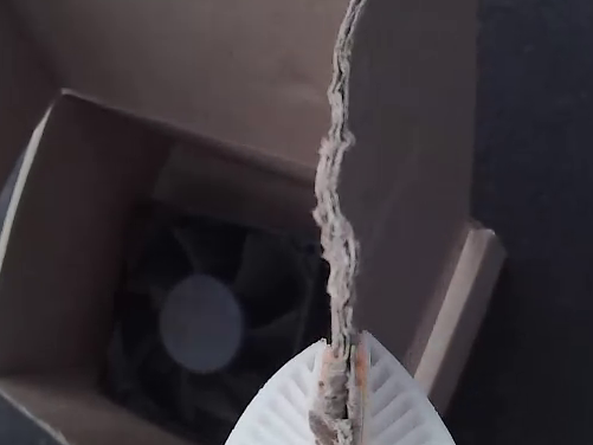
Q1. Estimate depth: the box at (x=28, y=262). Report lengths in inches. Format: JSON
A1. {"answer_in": 9.8}

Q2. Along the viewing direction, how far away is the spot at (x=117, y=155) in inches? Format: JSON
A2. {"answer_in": 11.0}

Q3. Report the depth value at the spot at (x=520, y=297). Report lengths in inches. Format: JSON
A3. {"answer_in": 9.8}

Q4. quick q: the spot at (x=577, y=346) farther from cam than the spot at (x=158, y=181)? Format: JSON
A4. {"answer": false}

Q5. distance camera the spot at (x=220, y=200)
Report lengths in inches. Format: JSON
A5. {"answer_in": 12.0}

